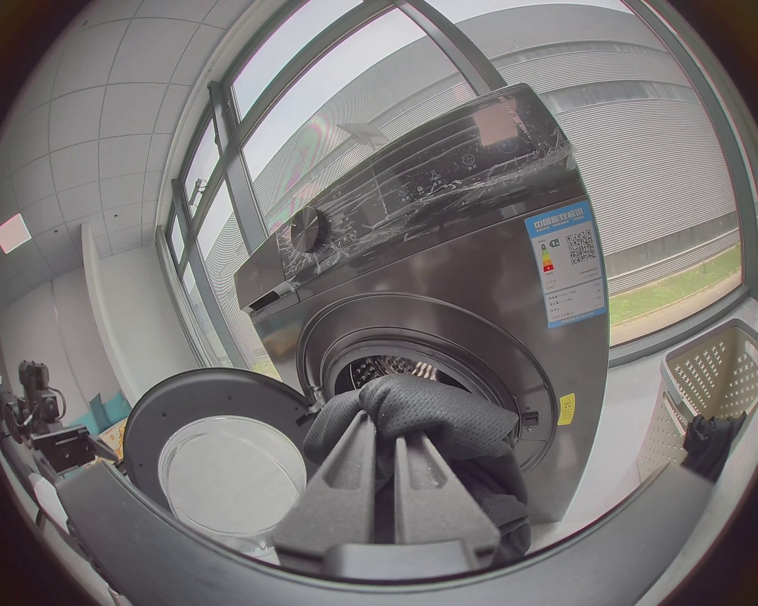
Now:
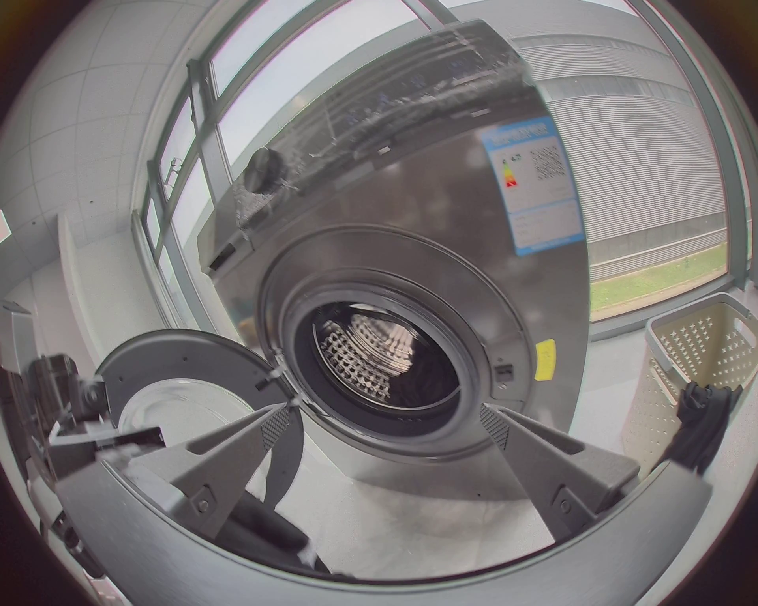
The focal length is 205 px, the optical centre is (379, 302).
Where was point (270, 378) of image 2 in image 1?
[308, 413]
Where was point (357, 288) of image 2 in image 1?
[401, 346]
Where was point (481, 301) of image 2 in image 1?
[514, 362]
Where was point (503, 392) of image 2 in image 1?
[529, 434]
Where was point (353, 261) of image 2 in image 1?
[400, 324]
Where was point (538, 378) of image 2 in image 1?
[560, 423]
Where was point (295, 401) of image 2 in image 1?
hidden
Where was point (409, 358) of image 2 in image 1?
hidden
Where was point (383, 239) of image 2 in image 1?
[430, 308]
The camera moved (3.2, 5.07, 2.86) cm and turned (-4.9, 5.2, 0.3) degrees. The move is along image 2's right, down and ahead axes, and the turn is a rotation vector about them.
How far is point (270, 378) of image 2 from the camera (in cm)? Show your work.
In image 1: (308, 413)
Lens distortion: too large to triangulate
Estimated depth ≈ 35.3 cm
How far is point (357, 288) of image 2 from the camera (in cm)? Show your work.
In image 1: (401, 346)
Lens distortion: small
Corrected for the turn = (401, 346) rotated by (4.9, -5.2, -0.3) degrees = (382, 328)
Parallax in y = 328 − 288 = 40 px
Pixels from centre = 328 − 302 = 26 px
Depth = (focal length × move down − pixels from centre × move ahead) ÷ parallax = (205 × 5.07 − 26 × 2.86) ÷ 40 = (1039.35 − 74.36) ÷ 40 = 964.99 ÷ 40 = 24.1 cm
